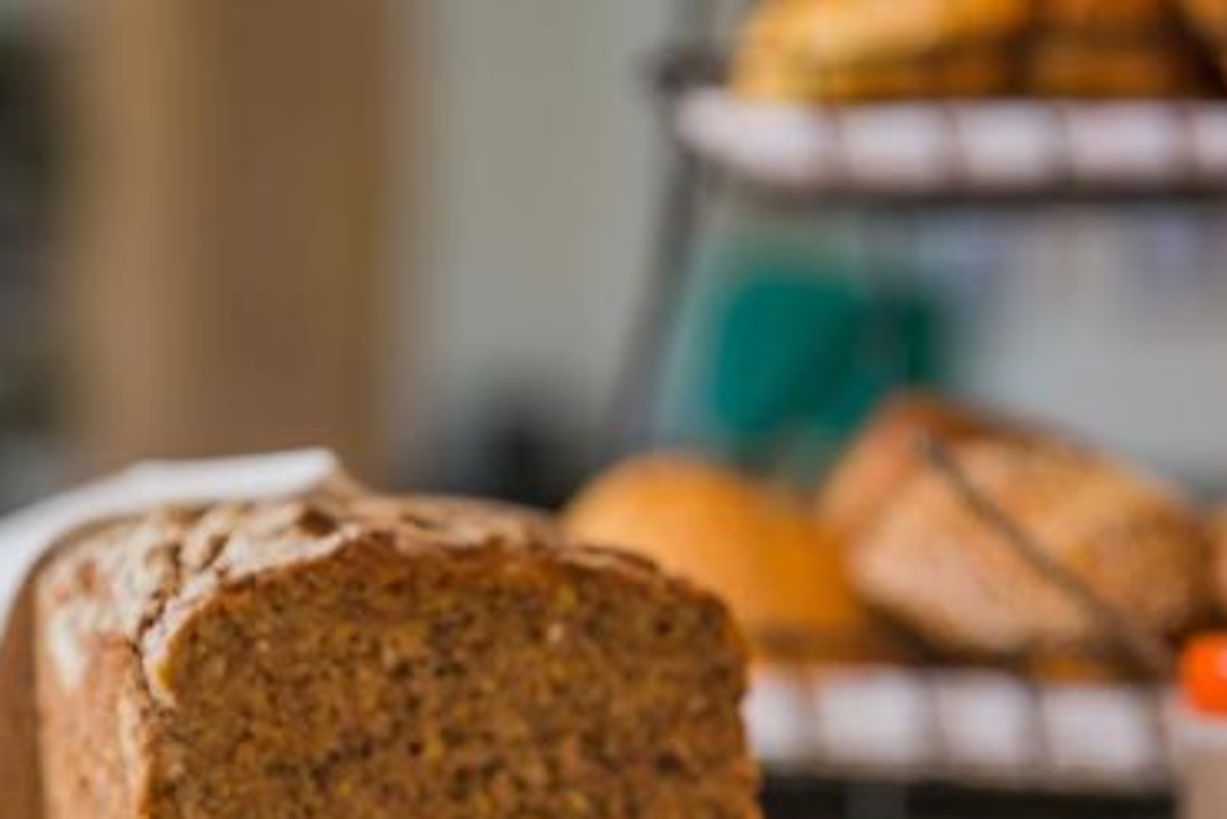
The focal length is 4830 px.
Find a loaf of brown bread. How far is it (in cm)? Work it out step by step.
Pixel: (383, 697)
Opposite edges: (38, 678), (741, 724)
Size in the image = √((741 - 38)² + (724 - 678)²) = 705 px
Physical size ≈ 14.9 cm
Depth = focal length × physical size / size in the image = 4830 × 14.9 / 705 = 102.1 cm
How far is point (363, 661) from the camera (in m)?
1.01
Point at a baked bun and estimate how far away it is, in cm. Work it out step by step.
Pixel: (1016, 542)
Opposite edges: (830, 492), (1205, 588)
Size in the image = √((1205 - 830)² + (588 - 492)²) = 387 px
Physical size ≈ 9.5 cm
Depth = focal length × physical size / size in the image = 4830 × 9.5 / 387 = 118.6 cm
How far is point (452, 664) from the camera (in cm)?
101.7
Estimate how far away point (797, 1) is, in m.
1.24
